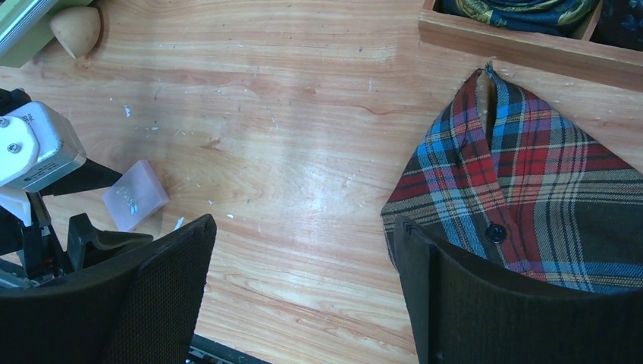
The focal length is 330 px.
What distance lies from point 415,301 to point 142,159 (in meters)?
0.32

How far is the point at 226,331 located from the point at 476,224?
260mm

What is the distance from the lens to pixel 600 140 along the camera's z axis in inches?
8.33

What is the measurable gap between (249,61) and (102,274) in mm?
252

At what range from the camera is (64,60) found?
37.6 cm

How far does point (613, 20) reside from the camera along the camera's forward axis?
0.517 ft

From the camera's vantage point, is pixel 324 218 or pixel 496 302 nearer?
pixel 496 302

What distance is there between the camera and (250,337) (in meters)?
0.32

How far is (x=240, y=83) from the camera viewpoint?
0.30 metres

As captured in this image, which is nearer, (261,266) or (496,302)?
(496,302)

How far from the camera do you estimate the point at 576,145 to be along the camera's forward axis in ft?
0.67

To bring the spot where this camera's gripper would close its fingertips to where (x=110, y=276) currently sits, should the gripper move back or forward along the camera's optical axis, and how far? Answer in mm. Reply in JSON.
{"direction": "back", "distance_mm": 72}

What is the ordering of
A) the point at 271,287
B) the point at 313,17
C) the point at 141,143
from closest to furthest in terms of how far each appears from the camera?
the point at 313,17, the point at 271,287, the point at 141,143

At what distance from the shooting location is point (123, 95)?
1.147 ft

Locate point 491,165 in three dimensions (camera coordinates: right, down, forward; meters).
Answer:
(0.111, -0.009, 0.207)

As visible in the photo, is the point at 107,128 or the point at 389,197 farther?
the point at 107,128

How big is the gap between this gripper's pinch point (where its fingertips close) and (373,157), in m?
0.13

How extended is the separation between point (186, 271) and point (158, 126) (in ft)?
0.88

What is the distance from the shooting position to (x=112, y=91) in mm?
355

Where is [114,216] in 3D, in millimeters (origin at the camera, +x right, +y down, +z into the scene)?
(-224, 40, 354)

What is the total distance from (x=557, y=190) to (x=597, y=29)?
0.10 meters

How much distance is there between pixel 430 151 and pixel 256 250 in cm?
18.2

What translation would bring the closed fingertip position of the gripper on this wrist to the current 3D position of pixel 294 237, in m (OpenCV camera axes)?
(-0.016, 0.032, 0.145)

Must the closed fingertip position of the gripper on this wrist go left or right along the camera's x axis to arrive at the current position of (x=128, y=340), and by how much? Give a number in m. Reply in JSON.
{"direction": "left", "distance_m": 0.041}

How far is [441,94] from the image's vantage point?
24.2 cm

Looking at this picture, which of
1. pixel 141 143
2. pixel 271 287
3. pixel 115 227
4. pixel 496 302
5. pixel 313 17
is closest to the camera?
pixel 496 302

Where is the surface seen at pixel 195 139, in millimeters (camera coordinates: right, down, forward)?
(-122, -40, 322)
